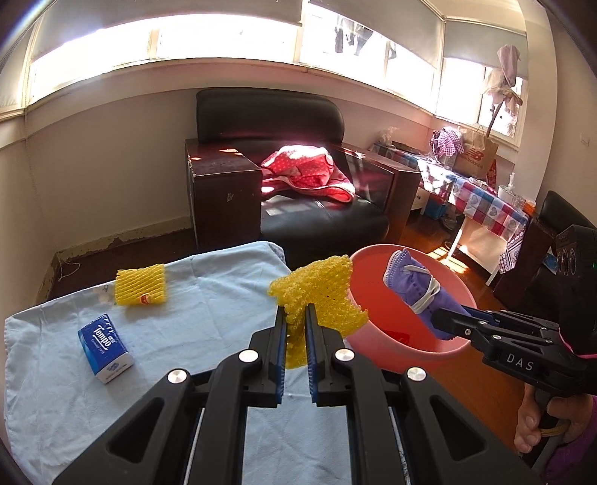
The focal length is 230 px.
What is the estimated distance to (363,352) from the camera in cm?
25.7

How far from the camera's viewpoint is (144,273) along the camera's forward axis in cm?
27.4

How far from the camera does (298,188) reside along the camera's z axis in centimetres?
90.3

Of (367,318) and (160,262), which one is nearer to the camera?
(367,318)

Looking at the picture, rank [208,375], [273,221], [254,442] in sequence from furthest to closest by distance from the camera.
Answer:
1. [273,221]
2. [254,442]
3. [208,375]

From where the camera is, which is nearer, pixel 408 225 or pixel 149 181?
pixel 149 181

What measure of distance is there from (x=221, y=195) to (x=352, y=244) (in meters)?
0.51

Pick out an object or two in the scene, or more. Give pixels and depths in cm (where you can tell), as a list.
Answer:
- pink bucket (454, 350)
- table (208, 310): 27.7 cm
- yellow foam net (318, 292)
- blue tissue pack (105, 348)

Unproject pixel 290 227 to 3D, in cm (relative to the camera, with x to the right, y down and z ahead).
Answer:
(-2.6, -4.7, 73.1)

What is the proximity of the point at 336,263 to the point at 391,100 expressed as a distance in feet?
6.12

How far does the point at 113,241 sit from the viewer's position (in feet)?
3.44

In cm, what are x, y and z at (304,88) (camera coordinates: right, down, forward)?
(3.4, -89.4, 113.5)

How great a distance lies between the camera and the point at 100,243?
997 millimetres

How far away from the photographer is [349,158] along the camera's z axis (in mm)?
1050

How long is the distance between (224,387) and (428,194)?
2166mm

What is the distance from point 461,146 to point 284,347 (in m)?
1.87

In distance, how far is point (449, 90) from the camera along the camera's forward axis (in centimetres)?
156.3

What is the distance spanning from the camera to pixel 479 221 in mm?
1098
